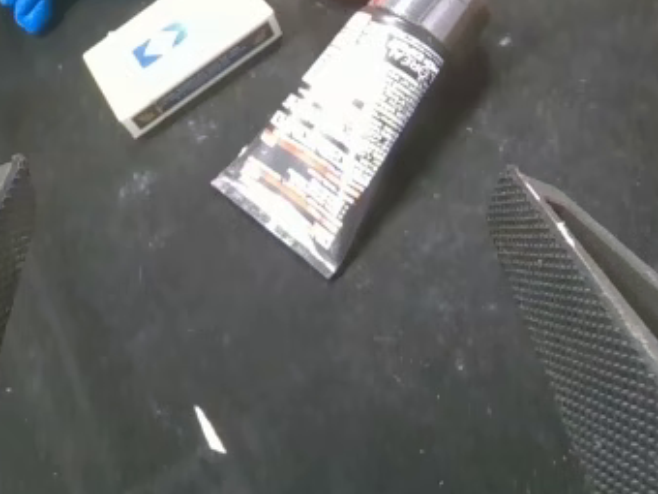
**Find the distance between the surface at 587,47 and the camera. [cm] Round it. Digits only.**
28

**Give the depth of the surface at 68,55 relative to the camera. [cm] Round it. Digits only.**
36

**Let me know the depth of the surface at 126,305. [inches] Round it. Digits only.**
11

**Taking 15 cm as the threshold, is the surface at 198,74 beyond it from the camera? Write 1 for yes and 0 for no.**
1

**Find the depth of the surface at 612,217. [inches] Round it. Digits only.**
10

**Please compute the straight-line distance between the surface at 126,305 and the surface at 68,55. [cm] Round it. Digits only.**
18

